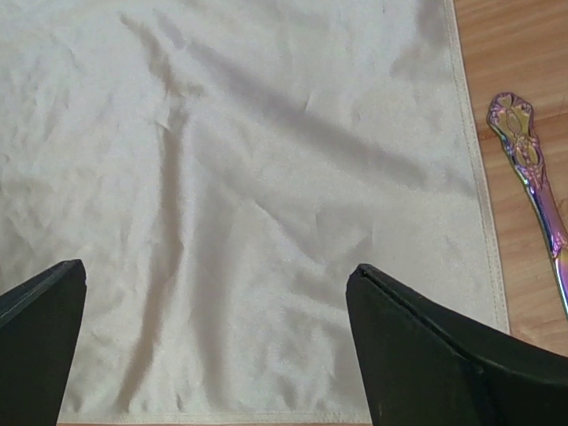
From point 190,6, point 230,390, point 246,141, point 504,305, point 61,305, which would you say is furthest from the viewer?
point 190,6

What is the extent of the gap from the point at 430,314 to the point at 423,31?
0.311m

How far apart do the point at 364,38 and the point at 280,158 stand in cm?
10.5

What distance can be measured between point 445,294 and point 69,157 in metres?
0.311

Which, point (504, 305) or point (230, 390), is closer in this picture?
point (504, 305)

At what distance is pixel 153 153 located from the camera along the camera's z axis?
0.398 metres

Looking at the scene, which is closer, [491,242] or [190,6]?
[491,242]

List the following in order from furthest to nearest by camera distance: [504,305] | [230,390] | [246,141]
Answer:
[246,141] > [230,390] > [504,305]

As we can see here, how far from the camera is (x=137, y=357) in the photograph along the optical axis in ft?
1.239

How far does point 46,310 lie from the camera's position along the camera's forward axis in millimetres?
112

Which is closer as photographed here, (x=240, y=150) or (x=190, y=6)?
(x=240, y=150)

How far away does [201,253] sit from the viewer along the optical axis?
379 millimetres

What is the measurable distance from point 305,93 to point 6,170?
0.271 m

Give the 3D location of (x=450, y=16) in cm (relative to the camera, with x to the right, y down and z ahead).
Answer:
(11.3, -13.6, 36.8)

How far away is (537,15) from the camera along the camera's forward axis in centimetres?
35.7

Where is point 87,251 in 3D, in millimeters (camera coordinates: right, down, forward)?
(-161, 32, 398)

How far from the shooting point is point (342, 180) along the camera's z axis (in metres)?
0.366

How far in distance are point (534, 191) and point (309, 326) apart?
0.167m

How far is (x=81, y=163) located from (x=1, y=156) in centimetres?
8.6

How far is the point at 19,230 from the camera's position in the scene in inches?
16.31

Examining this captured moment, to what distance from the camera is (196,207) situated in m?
0.385

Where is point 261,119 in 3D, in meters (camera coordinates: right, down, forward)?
(-0.018, -0.071, 0.385)

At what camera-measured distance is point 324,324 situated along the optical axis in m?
0.355
